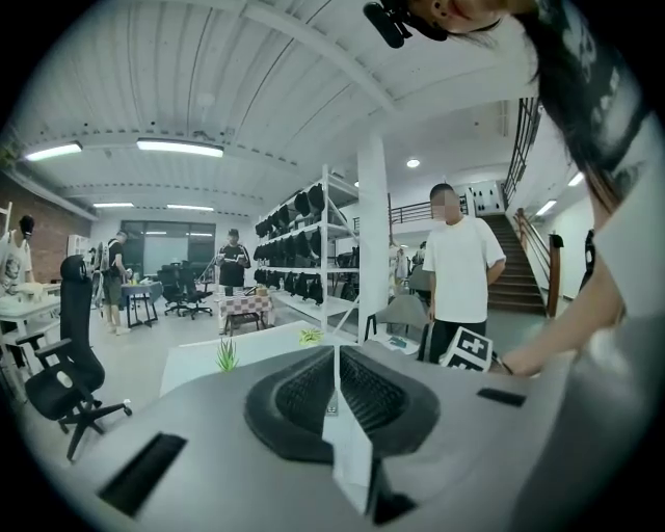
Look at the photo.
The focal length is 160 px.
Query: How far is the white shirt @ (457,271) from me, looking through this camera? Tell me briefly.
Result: That's 0.7 m.
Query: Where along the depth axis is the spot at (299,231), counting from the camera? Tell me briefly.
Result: 1.6 m from the camera.
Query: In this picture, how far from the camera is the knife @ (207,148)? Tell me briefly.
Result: I can't see the knife here.
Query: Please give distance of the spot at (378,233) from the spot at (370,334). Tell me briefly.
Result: Around 1.0 m, point to point.
